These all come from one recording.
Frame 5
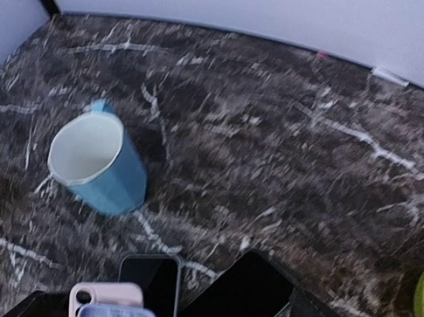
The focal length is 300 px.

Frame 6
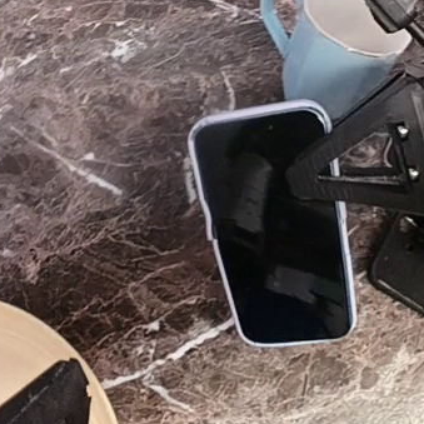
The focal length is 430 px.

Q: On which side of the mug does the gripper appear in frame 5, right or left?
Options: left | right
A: right
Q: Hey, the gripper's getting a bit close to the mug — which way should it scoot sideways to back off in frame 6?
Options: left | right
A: left
